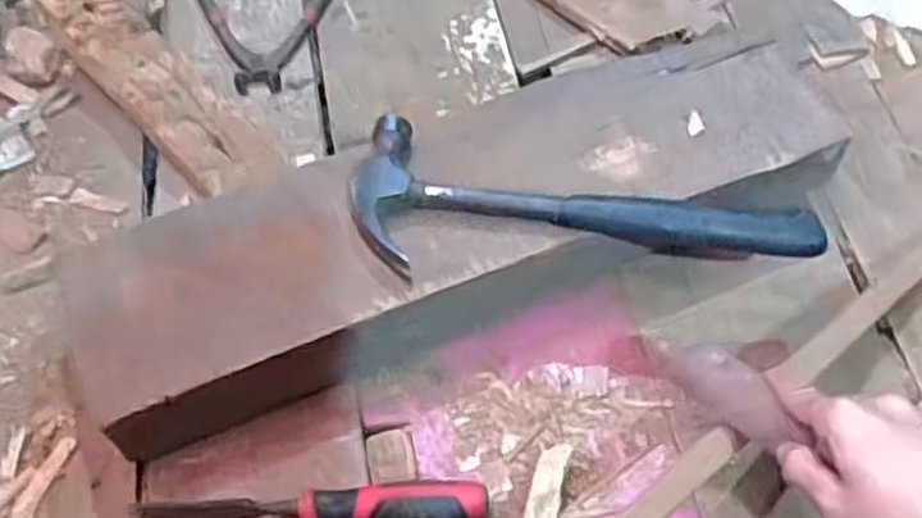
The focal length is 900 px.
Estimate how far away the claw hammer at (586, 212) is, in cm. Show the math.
Edge pixels: (370, 150), (822, 254)
Real size across the view ≈ 32.3 cm
Size in the image = sqrt((822 - 370)^2 + (254 - 150)^2) = 464 px
Distance from the camera = focal length * real size / size in the image = 900 * 32.3 / 464 = 62.7 cm
